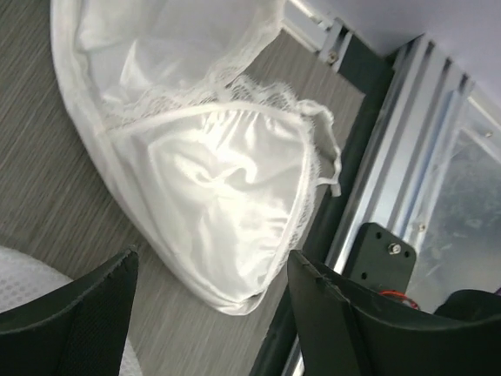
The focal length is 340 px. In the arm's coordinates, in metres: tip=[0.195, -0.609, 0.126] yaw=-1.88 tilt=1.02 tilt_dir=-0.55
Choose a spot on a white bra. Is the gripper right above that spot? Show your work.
White bra: pixel (203, 152)
Spot straight below the gripper: (174, 249)
Error right in the image ~ 0.014 m
Error up in the image ~ 0.060 m
Image right, in the arm's axes = (cos(yaw), sin(yaw)) = (cos(-1.88), sin(-1.88)) = (-0.304, -0.953)
Image up, in the arm's axes = (-sin(yaw), cos(yaw)) = (0.953, -0.304)
Move = error right * image right + error up * image up = 0.014 * (-0.304, -0.953) + 0.060 * (0.953, -0.304) = (0.053, -0.032) m
Target = tip + move = (0.195, -0.609) + (0.053, -0.032) = (0.248, -0.641) m
Distance to move = sqrt(0.053**2 + (-0.032)**2) = 0.062 m
Lined up (within 0.02 m)? 0.062 >= 0.02, so no
